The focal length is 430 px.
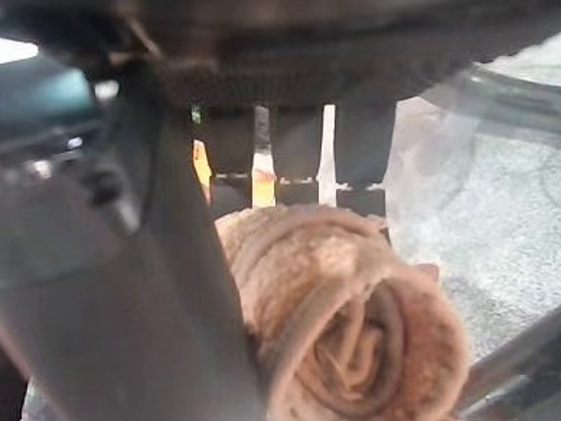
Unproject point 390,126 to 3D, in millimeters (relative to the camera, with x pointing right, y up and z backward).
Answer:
(33, 26, -134)

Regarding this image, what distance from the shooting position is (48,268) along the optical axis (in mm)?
61

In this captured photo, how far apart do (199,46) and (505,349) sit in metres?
0.238

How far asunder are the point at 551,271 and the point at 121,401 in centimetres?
56.1

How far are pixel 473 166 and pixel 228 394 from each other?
67.5 centimetres

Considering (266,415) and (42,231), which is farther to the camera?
(266,415)

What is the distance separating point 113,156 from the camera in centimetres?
5.9

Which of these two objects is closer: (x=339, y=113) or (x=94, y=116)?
(x=94, y=116)

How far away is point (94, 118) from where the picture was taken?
0.060 m

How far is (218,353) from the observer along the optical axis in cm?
7.6

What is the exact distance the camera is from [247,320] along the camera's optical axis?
0.090 m

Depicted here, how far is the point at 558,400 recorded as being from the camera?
21.5 cm

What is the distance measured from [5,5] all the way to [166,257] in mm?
39

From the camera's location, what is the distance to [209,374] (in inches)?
2.99

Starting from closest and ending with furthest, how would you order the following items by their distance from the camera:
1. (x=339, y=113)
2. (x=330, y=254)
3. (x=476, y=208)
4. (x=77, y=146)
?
(x=77, y=146), (x=330, y=254), (x=339, y=113), (x=476, y=208)

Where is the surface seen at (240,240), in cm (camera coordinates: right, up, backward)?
(-0.9, -0.6, -9.2)

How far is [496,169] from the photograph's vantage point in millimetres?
641
